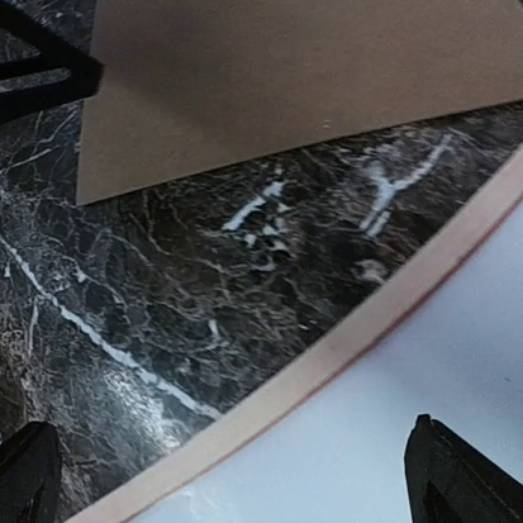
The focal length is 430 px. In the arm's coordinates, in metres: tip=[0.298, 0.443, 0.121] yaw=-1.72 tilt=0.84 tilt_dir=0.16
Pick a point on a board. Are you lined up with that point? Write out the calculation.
Board: at (514, 315)
Spot straight below the gripper: (306, 415)
Error right in the picture ≈ 0.101 m
Error up in the picture ≈ 0.037 m
Picture right, in the arm's axes = (cos(yaw), sin(yaw)) = (cos(-1.72), sin(-1.72)) = (-0.149, -0.989)
Picture up, in the arm's axes = (-sin(yaw), cos(yaw)) = (0.989, -0.149)
Move = error right × picture right + error up × picture up = 0.101 × (-0.149, -0.989) + 0.037 × (0.989, -0.149) = (0.022, -0.105) m
New position = tip + move = (0.298, 0.443) + (0.022, -0.105) = (0.320, 0.338) m
Distance to move = √(0.022² + (-0.105)²) = 0.107 m
Lined up (within 0.02 m)? 0.107 ≥ 0.02, so no
